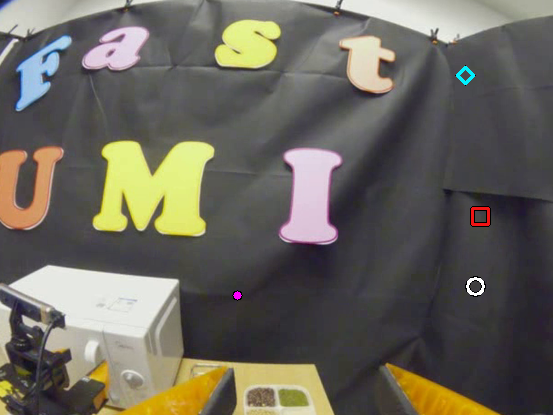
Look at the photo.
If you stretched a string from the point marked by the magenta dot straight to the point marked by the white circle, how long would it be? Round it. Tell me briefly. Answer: Roughly 69 centimeters.
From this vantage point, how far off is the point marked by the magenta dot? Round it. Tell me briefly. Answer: Maybe 81 centimeters.
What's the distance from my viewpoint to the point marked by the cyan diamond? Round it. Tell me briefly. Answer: Maybe 76 centimeters.
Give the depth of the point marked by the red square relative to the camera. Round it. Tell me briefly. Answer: 67 centimeters from the camera.
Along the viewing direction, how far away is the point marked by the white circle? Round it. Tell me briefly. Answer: Close to 63 centimeters.
